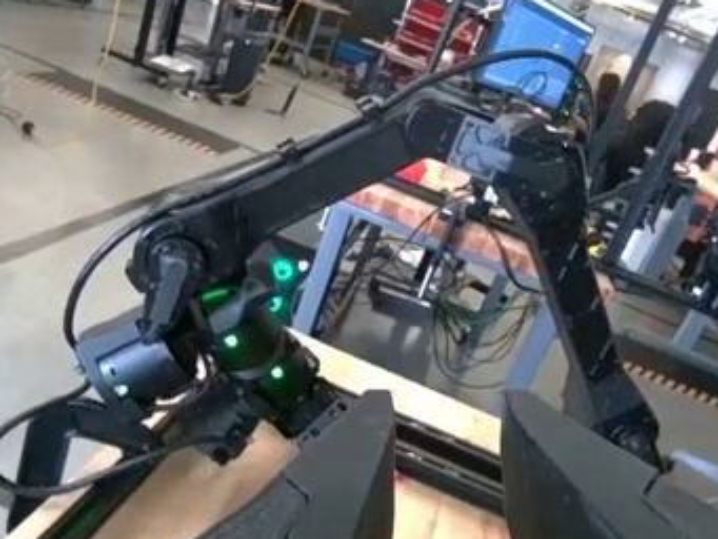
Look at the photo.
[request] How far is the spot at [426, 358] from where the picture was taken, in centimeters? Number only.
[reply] 267.6
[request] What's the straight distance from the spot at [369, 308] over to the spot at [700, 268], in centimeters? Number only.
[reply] 144.1
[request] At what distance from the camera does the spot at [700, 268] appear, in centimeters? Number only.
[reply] 170.0
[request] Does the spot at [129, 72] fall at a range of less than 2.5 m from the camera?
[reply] no
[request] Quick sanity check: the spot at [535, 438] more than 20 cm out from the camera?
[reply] no
